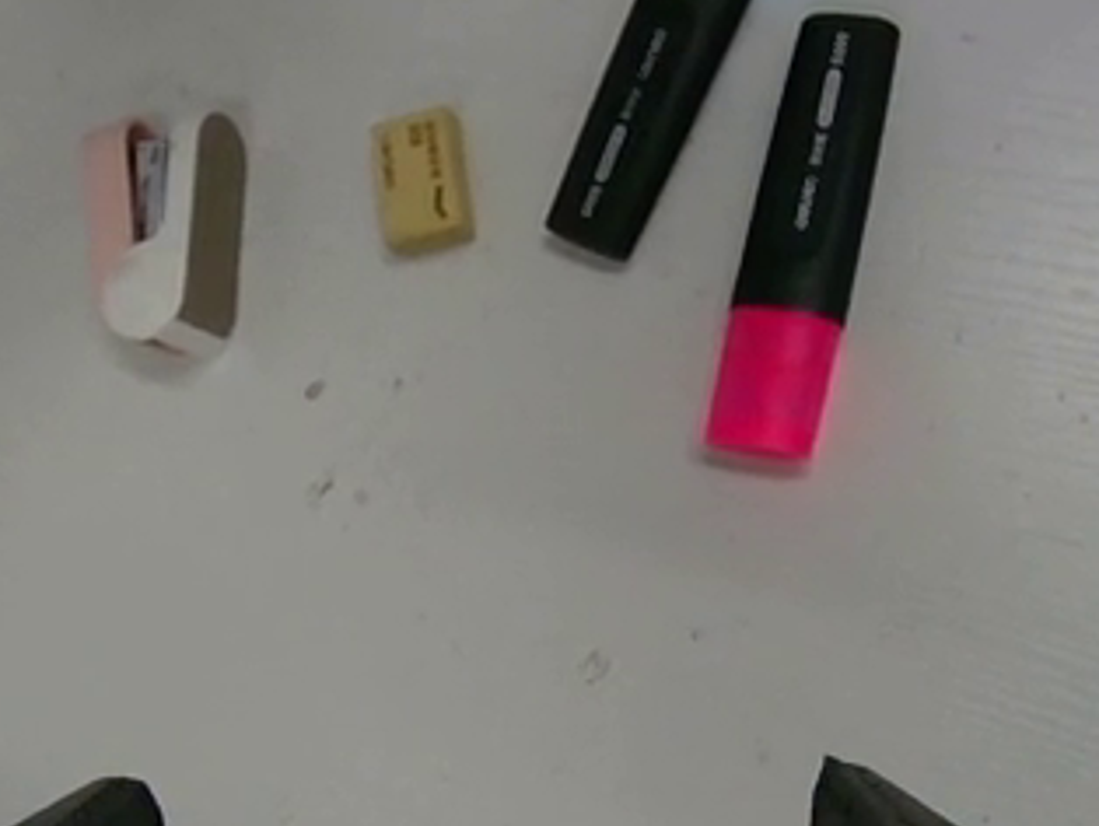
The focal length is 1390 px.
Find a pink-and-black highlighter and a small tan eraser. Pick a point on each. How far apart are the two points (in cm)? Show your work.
Pink-and-black highlighter: at (817, 190), depth ~ 31.7 cm
Small tan eraser: at (421, 148), depth ~ 35.3 cm
Difference in the image plane ~ 9.6 cm
Depth difference = 35.3 - 31.7 = 3.6 cm
Distance = sqrt(difference in the image plane**2 + depth difference**2) = sqrt(9.6**2 + 3.6**2) = 10.3 cm
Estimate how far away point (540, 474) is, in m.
0.351
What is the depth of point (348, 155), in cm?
37.3
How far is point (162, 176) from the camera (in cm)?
36.6
